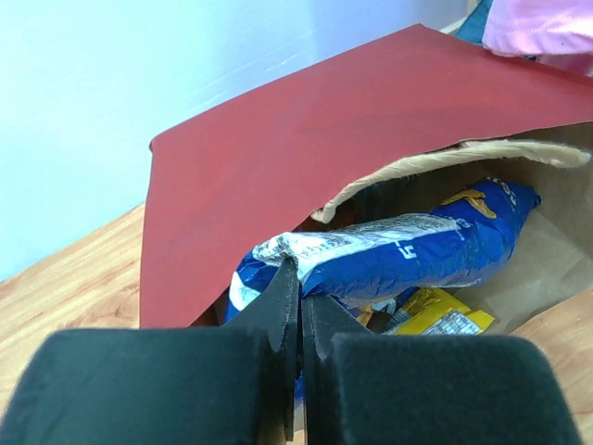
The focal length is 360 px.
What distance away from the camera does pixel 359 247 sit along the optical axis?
125 millimetres

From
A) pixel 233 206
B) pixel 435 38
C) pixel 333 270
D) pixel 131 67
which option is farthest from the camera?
pixel 131 67

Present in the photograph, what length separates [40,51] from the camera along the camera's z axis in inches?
13.73

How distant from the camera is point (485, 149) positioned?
0.166 metres

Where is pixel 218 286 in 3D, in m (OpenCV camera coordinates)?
(-0.042, 0.030, 0.179)

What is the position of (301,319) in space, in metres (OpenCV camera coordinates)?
(0.000, 0.023, 0.089)

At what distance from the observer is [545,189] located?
27.0cm

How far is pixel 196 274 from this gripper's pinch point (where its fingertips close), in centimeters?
7.1

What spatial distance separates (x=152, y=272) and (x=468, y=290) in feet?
0.775

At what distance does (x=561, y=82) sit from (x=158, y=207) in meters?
0.274

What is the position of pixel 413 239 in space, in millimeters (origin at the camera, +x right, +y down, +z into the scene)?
(43, 5, 141)

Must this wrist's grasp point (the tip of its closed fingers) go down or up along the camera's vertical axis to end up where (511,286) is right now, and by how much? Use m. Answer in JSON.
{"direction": "down", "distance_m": 0.028}

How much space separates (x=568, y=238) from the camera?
0.860 ft

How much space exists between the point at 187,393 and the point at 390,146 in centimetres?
19.0

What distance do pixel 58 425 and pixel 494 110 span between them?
22.8 cm

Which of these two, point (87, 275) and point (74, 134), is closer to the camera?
point (74, 134)

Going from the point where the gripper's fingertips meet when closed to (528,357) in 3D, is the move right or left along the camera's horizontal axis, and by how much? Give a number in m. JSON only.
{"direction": "right", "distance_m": 0.022}

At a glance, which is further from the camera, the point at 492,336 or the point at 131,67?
the point at 131,67

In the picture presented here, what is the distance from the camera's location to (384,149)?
201 millimetres

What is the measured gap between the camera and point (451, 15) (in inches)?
20.81

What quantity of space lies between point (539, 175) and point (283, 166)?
0.196m

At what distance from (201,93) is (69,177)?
19.2 centimetres

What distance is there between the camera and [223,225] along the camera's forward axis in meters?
0.213

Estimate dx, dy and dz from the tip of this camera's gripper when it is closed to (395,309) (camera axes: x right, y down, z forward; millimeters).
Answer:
(74, 48, 137)

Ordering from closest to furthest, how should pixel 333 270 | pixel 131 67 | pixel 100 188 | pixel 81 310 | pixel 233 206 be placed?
pixel 333 270 < pixel 233 206 < pixel 131 67 < pixel 81 310 < pixel 100 188

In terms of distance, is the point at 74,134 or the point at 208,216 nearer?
the point at 208,216

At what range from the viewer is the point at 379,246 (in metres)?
0.129
